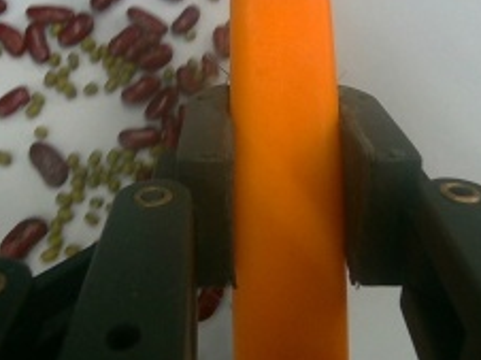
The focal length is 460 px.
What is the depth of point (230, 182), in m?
0.075
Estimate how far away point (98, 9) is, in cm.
18.2
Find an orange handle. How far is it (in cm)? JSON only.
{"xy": [290, 314], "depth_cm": 7.7}
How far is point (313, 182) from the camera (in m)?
0.080
